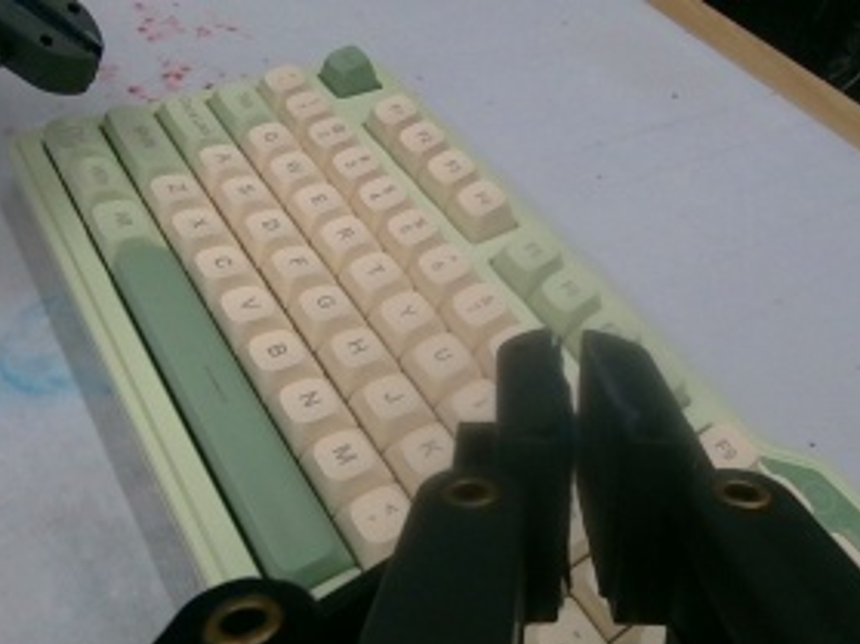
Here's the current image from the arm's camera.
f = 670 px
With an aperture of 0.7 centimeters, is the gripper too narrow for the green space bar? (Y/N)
Y.
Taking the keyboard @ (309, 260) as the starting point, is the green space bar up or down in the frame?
Down.
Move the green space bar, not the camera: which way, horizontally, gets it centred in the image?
Right.
